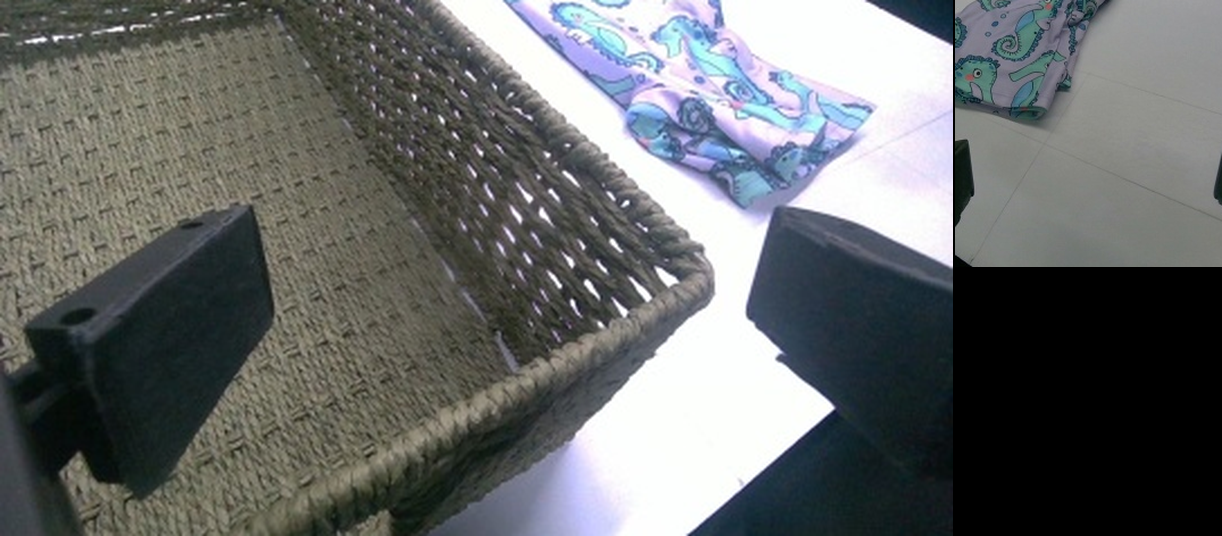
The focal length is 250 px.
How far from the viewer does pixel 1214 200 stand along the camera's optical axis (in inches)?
7.48

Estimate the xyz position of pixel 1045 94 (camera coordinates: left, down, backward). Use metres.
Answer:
(0.039, -0.034, -0.217)

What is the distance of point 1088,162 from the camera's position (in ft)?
0.686

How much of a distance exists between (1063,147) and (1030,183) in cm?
4.2

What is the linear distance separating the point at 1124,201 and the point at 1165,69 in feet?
0.473

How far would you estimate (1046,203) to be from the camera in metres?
0.193

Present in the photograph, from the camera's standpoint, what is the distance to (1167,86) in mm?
247

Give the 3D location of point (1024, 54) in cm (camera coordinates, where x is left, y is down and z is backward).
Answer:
(6.8, -8.5, -25.8)

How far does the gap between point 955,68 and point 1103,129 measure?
15.7cm

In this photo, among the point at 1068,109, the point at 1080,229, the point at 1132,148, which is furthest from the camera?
the point at 1068,109

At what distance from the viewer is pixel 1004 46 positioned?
10.29 inches

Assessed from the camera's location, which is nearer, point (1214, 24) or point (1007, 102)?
point (1007, 102)

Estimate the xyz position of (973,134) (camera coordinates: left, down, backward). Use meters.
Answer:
(0.109, 0.001, -0.227)

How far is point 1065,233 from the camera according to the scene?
7.13 inches

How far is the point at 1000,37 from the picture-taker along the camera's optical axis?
267mm

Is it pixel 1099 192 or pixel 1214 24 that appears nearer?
pixel 1099 192

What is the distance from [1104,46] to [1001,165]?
0.173 metres

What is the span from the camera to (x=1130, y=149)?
0.214 meters

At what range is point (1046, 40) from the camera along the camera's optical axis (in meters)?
0.264

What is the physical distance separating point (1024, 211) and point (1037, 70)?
132 mm

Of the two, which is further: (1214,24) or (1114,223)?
(1214,24)

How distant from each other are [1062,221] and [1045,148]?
65 millimetres

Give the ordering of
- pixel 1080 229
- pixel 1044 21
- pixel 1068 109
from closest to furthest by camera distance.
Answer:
1. pixel 1080 229
2. pixel 1068 109
3. pixel 1044 21
